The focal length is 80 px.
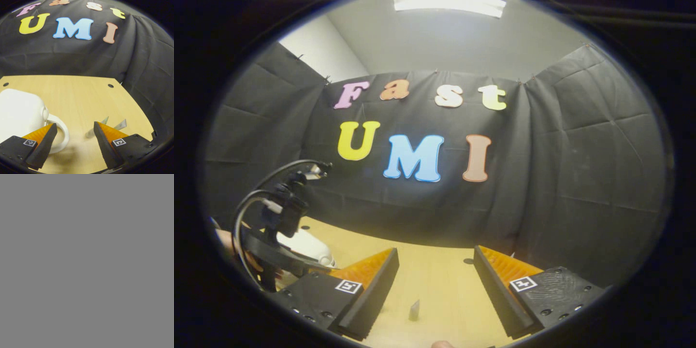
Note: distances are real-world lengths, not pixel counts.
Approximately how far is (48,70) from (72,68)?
27.9 cm

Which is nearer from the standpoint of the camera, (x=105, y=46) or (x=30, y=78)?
(x=30, y=78)

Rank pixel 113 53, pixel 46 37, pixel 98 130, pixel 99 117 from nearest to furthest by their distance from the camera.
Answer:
1. pixel 98 130
2. pixel 99 117
3. pixel 46 37
4. pixel 113 53

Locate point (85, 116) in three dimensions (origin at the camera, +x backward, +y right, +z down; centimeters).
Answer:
(-36.7, -0.3, 16.9)

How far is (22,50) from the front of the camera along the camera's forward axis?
1.732 ft

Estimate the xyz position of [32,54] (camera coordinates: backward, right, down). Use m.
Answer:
(-0.611, -0.562, -0.404)

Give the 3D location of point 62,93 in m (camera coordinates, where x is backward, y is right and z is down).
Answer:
(-0.465, -0.154, 0.046)

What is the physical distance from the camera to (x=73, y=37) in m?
0.622

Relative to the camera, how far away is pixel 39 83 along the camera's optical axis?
1.583ft

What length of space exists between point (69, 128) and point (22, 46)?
962 millimetres

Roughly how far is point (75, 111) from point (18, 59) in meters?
0.905

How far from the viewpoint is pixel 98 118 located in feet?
1.229

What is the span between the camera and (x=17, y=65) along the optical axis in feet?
1.980

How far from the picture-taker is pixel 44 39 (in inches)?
21.73

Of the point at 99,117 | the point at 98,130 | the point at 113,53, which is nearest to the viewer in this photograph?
the point at 98,130

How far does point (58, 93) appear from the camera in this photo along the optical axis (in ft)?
1.495

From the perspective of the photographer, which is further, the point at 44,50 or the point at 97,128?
the point at 44,50

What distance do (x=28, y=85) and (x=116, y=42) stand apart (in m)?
0.952

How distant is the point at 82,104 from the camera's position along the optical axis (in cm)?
43.4

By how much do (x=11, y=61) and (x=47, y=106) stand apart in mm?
853

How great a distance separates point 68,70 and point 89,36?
1.664 feet

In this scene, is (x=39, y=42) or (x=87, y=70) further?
(x=87, y=70)

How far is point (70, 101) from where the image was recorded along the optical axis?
42.9cm
